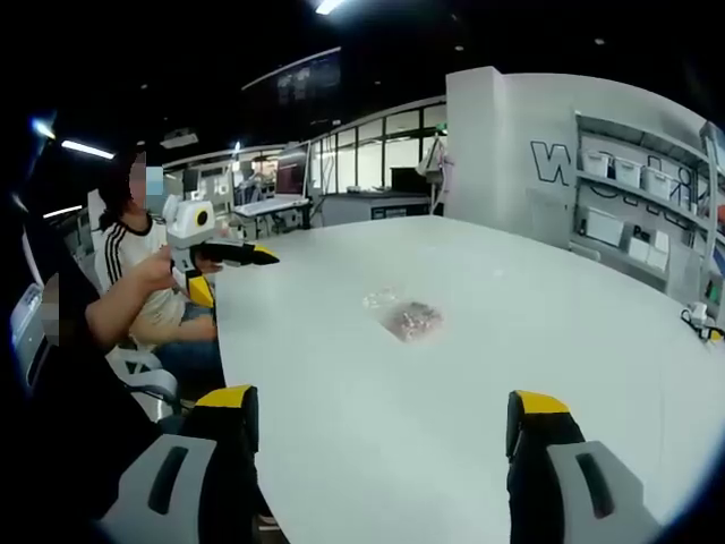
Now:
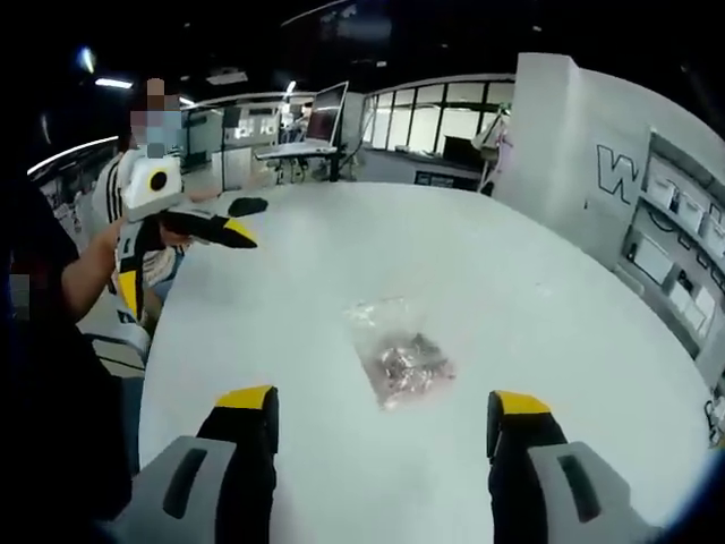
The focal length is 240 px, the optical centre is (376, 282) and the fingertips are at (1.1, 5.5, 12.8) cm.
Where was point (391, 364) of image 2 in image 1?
[402, 317]
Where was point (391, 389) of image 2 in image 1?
[406, 329]
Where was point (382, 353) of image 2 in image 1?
[393, 314]
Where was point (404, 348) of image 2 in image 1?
[406, 310]
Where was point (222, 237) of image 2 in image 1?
[252, 258]
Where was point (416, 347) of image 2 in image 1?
[413, 307]
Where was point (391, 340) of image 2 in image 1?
[396, 308]
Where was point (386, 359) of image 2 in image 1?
[397, 316]
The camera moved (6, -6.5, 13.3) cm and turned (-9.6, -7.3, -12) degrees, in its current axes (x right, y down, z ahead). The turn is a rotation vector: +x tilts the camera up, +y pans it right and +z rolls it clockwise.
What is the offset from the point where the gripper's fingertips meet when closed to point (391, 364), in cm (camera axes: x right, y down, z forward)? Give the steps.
In image 1: (402, 317)
Lens distortion: small
Without the rotation = (402, 317) rotated by (9.6, 7.3, 12) degrees = (429, 285)
Shift in y = 285 - 364 = -79 px
Pixels from centre = 285 - 282 = 3 px
Depth = (focal length · move down - pixels from centre · move ahead) / shift = (240 · (-6.5) - 3 · 13.3) / (-79) = (-1560 - 39.9) / (-79) = -1599.9 / (-79) = 20.3 cm
Right of the camera ≈ 1.3 cm
Down from the camera ≈ 7.3 cm
From the fingertips = (right, down, depth) - fingertips = (1.3, 7.3, 20.3) - (1.1, 5.5, 12.8) = (0.2, 1.8, 7.5) cm
Between the fingers? no
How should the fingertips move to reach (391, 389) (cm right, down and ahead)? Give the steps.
In image 1: (406, 329)
Lens distortion: small
Without the rotation = (406, 329) rotated by (9.6, 7.3, 12) degrees = (430, 297)
Shift in y = 297 - 389 = -92 px
Pixels from centre = 297 - 282 = 15 px
Depth = (focal length · move down - pixels from centre · move ahead) / shift = (240 · (-6.5) - 15 · 13.3) / (-92) = (-1560 - 199.5) / (-92) = -1759.5 / (-92) = 19.1 cm
Right of the camera ≈ 1.2 cm
Down from the camera ≈ 9.2 cm
From the fingertips = (right, down, depth) - fingertips = (1.2, 9.2, 19.1) - (1.1, 5.5, 12.8) = (0.1, 3.7, 6.3) cm
Between the fingers? no
